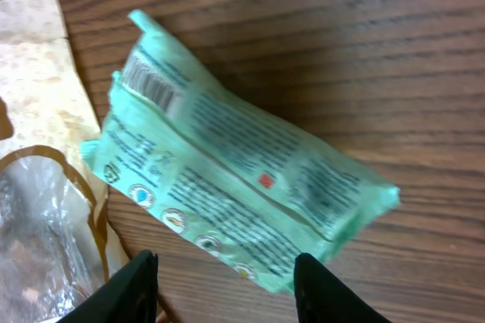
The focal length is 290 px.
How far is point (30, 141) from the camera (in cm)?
15.1
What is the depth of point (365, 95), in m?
0.123
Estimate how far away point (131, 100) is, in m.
0.122
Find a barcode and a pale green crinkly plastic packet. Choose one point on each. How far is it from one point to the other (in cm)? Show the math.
Barcode: pixel (141, 79), depth ≈ 11.7 cm
Pale green crinkly plastic packet: pixel (242, 182), depth ≈ 11.7 cm
Gap in the image plane ≈ 5.8 cm
Depth gap = 11.7 − 11.7 = 0.0 cm
Total distance = √(gap in the image plane² + depth gap²) = √(5.8² + 0.0²) = 5.8 cm
